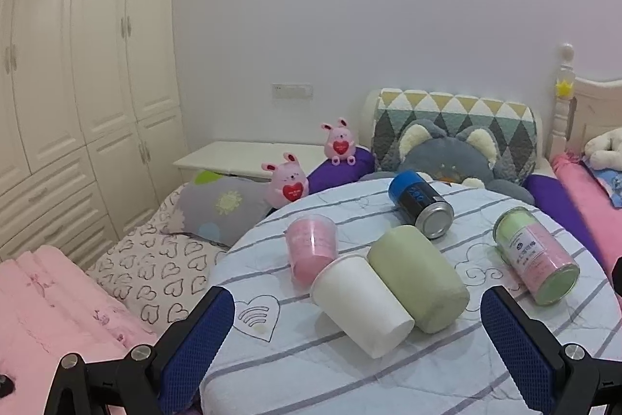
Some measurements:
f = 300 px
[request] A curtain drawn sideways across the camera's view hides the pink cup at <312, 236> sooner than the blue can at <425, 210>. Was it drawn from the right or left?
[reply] left
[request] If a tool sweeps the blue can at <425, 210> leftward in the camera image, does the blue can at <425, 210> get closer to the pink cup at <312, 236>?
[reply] yes
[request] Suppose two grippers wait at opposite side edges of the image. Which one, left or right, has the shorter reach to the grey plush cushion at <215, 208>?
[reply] left
